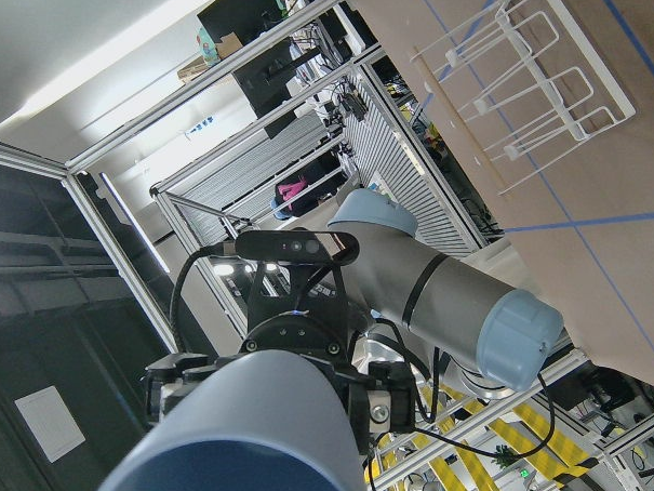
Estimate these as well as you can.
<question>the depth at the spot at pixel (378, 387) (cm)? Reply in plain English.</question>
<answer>Maybe 30.1 cm.</answer>
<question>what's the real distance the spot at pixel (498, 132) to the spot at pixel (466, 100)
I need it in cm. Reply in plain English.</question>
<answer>Close to 10.8 cm.</answer>
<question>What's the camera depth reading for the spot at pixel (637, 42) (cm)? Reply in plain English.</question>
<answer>55.8 cm.</answer>
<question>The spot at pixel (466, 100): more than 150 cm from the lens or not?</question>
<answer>no</answer>
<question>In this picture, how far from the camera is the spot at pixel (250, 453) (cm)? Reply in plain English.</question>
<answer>I'd say 20.0 cm.</answer>
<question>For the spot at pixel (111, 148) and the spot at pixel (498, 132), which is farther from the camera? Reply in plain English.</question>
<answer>The spot at pixel (111, 148).</answer>
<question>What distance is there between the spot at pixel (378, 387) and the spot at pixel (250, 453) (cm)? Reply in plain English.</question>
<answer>Estimated: 11.9 cm.</answer>
